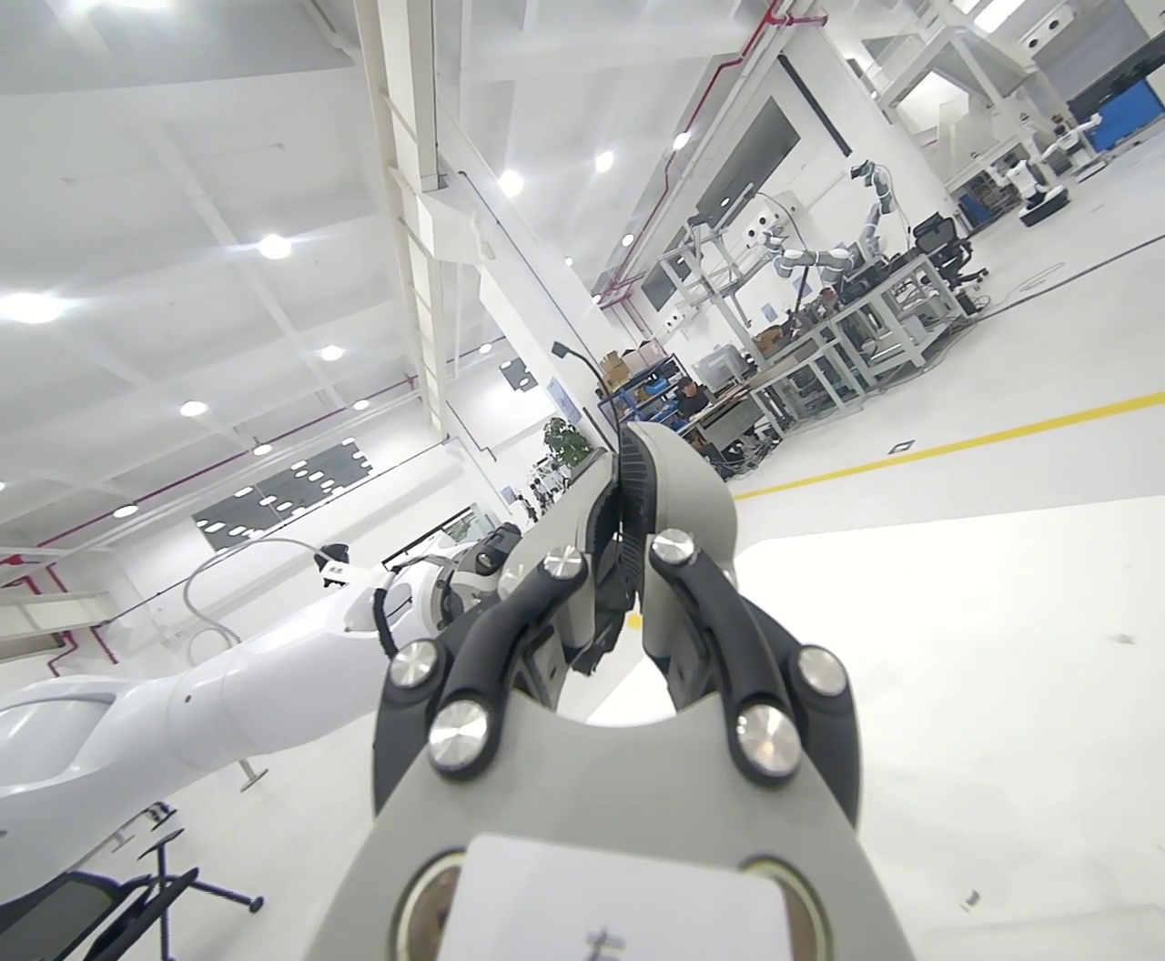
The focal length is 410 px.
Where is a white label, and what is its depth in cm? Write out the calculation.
Position in the image: (619, 910)
Opposite edges: (453, 898), (784, 898)
Size in pixels = 784 − 453 = 331 px
Actual size ≈ 3.6 cm
Distance = focal length × actual size ÷ size in pixels = 410 × 3.6 ÷ 331 = 4.5 cm
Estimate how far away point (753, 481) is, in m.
3.670
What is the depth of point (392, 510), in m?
5.683
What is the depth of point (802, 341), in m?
3.794
